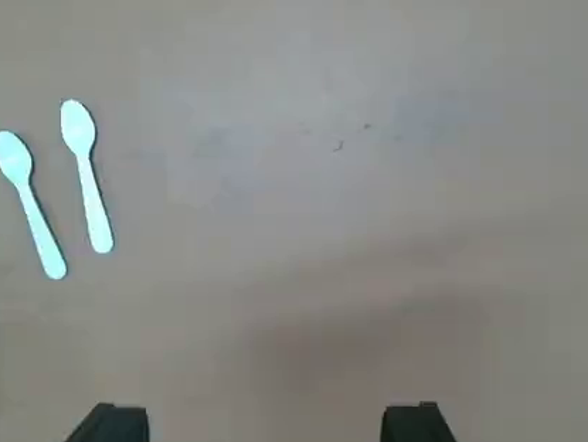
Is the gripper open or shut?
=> The gripper is open, with its two dark fingers apart.
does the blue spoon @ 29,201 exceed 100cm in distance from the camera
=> No
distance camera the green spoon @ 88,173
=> 56.8cm
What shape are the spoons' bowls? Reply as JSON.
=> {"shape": "oval"}
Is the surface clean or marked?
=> It is mostly plain, with a few small dark marks.
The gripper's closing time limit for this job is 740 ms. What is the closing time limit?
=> The closing time limit is 740 ms.
